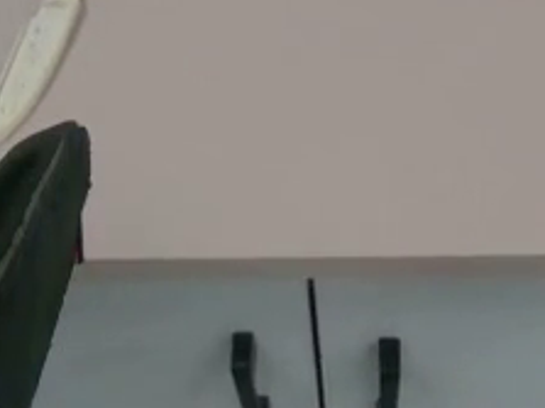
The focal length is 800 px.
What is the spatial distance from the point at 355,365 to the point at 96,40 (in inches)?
9.45

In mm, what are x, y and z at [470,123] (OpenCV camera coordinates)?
(102, -42, 406)

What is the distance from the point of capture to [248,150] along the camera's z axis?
0.405m

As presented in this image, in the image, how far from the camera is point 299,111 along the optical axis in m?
0.418

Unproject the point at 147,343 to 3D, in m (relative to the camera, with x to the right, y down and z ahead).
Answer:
(-0.070, 0.079, 0.468)

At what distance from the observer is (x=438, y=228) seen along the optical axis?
1.217 ft

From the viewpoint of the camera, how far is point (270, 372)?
0.487 m

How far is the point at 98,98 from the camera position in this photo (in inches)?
17.09

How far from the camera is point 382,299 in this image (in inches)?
16.10

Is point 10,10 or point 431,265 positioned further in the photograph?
point 10,10

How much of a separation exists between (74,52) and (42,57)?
0.059 feet

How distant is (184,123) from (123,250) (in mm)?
79

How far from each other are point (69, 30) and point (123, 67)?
0.044 m

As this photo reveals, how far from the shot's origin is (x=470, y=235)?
36.8 centimetres

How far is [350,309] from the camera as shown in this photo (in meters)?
0.420

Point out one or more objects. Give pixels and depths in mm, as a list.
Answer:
- knife [54,25]: 462 mm
